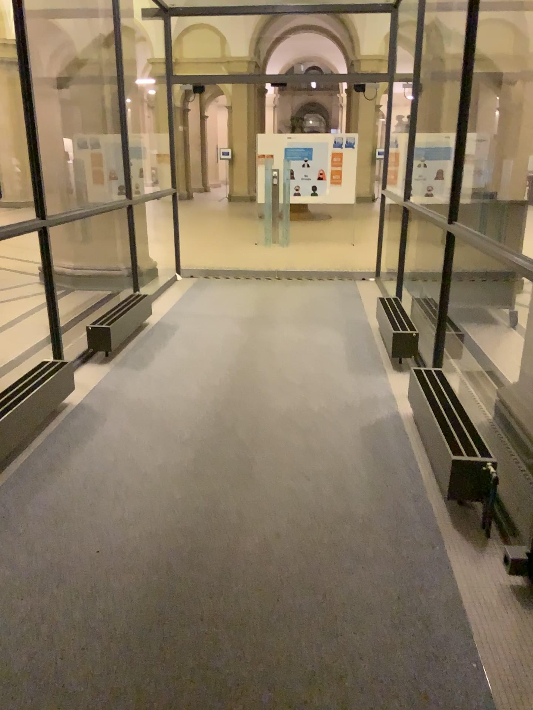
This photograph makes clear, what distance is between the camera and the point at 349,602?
7.16 ft

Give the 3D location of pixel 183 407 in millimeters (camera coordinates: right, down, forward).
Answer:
(-539, 398, 3865)

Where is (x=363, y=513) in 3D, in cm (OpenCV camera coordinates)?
(46, 77, 273)

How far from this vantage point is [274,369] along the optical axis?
453 centimetres

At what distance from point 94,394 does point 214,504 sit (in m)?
1.61

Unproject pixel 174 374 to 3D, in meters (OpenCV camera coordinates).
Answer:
(-0.68, 0.20, 4.42)

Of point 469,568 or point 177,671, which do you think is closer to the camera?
point 177,671

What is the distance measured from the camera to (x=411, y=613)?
213 cm

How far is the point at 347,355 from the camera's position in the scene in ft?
15.9

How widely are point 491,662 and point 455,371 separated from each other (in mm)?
2065

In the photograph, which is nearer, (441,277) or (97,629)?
(97,629)

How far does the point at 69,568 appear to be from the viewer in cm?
235

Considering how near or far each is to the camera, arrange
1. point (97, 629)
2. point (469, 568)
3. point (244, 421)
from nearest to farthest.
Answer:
point (97, 629)
point (469, 568)
point (244, 421)

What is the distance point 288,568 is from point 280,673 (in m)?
0.50

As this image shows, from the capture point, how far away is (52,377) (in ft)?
11.8

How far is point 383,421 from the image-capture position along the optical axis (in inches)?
145

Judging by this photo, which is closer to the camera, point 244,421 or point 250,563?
point 250,563

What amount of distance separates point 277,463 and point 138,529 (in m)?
0.87

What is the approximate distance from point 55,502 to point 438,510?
1807mm

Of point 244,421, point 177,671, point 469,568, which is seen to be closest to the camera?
point 177,671

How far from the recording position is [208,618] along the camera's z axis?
2.10m

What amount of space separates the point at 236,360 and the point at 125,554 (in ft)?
7.90

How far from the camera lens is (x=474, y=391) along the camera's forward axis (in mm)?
3506
